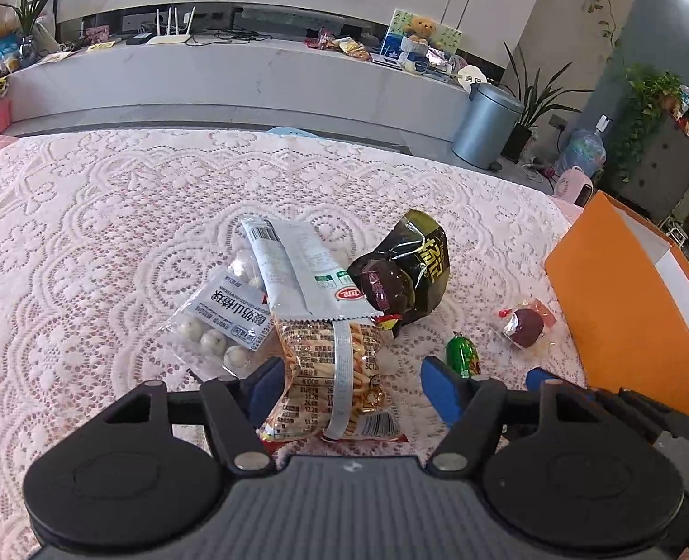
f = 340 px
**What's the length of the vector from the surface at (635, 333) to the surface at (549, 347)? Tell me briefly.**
8.6 centimetres

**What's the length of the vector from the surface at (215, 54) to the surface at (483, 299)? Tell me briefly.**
150.1 centimetres

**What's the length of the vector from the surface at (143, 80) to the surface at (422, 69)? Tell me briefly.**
133.2 centimetres

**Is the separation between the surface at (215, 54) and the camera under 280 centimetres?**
Yes.

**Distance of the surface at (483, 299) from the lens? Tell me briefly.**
Around 28.5 centimetres.

